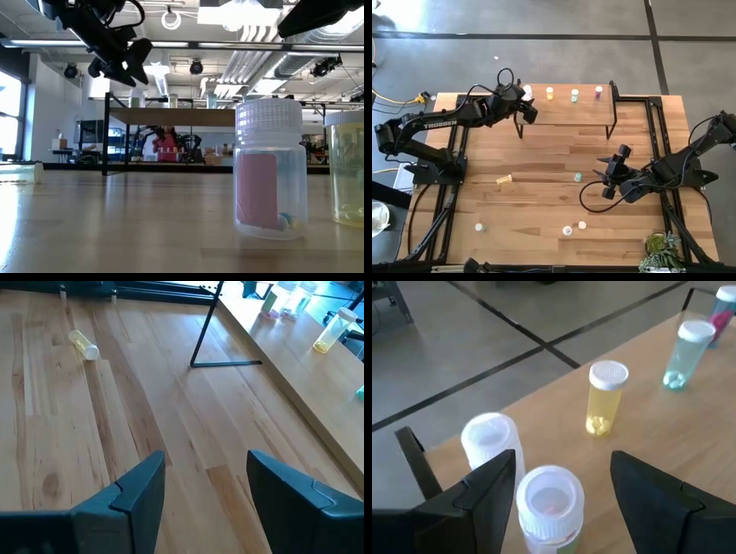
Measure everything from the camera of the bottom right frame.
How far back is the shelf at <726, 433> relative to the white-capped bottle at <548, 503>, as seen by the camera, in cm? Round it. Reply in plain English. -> The distance from the camera to the shelf at <726, 433> exceeds that to the white-capped bottle at <548, 503> by 10cm.
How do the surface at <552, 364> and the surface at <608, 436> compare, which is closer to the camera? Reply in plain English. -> Between the surface at <608, 436> and the surface at <552, 364>, the nearer to the camera turns out to be the surface at <608, 436>.
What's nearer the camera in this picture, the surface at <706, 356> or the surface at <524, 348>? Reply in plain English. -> In the depth comparison of the surface at <706, 356> and the surface at <524, 348>, the closer one is the surface at <706, 356>.
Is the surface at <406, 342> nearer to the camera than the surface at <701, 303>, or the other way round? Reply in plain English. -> Between the surface at <701, 303> and the surface at <406, 342>, the lens is nearest to the surface at <406, 342>.
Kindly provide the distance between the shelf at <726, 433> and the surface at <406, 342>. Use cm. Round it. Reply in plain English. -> The surface at <406, 342> lies at a distance from the shelf at <726, 433> of about 255cm.
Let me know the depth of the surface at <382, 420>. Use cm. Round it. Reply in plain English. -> Relative to the camera, the surface at <382, 420> sits at a depth of 151cm.
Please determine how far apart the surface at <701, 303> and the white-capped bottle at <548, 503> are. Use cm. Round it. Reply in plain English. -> A string stretched from the surface at <701, 303> to the white-capped bottle at <548, 503> would measure 315cm.
